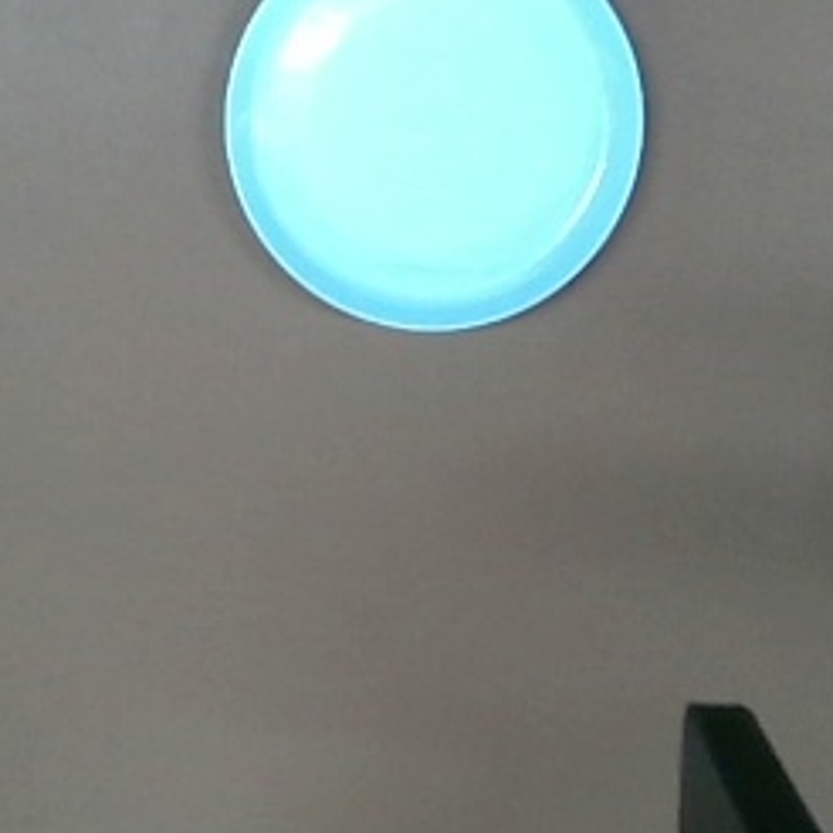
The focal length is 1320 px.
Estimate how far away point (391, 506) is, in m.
0.624
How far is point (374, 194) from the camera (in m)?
0.600
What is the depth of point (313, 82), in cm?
59.5
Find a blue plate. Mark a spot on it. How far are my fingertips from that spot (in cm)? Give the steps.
Where the fingertips would meet: pixel (294, 778), depth: about 16.4 cm
Blue plate: pixel (435, 120), depth: about 59.5 cm
Ahead = object depth - fingertip depth = 59.5 - 16.4 = 43.1 cm
Right of the fingertips: about 3.7 cm
Down from the fingertips: about -13.5 cm
Total distance = sqrt(ahead^2 + right^2 + down^2) = sqrt(43.1^2 + 3.7^2 + (-13.5)^2) = 45.3 cm
